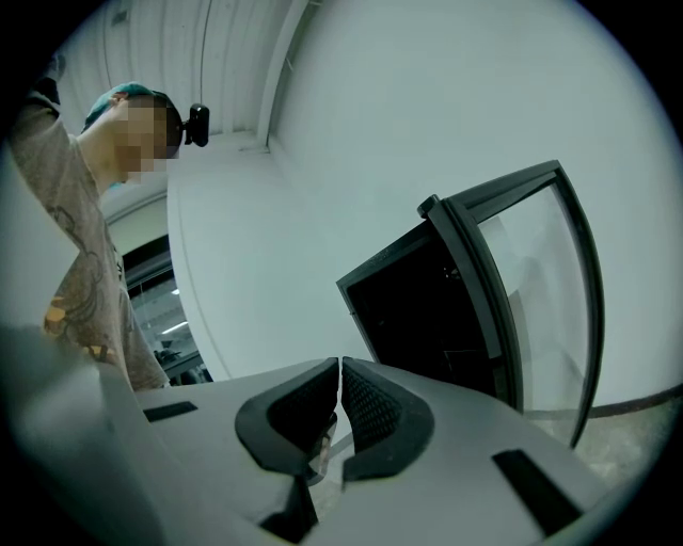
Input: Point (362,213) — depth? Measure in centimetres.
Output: The depth is 87.3 cm.
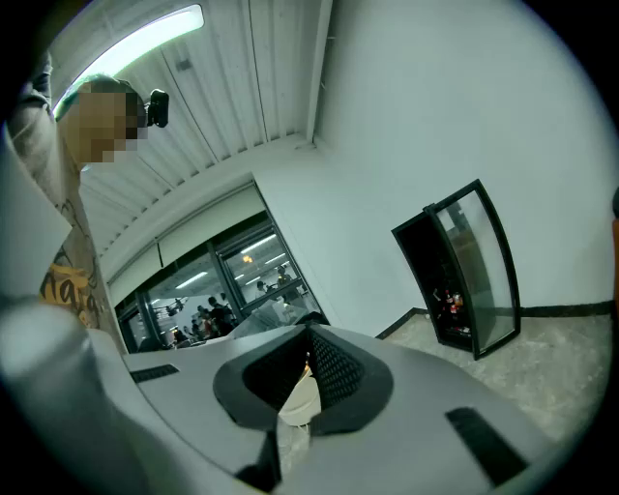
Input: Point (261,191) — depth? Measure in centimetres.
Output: The depth is 163.9 cm.
